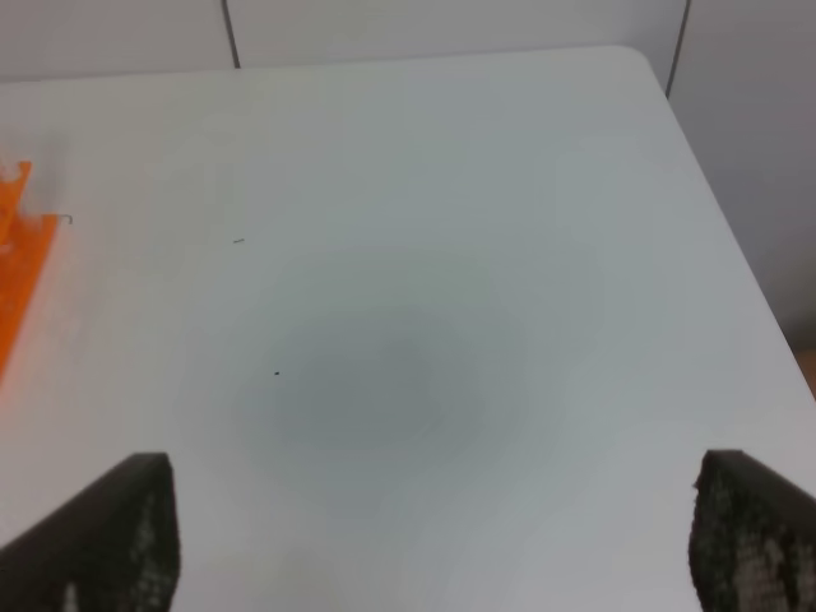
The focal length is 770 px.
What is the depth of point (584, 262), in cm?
51.7
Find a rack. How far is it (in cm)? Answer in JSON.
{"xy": [19, 282], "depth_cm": 49.8}
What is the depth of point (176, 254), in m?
0.532
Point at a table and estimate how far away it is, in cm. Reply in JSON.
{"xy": [631, 65], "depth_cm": 68.4}
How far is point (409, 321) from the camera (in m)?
0.484
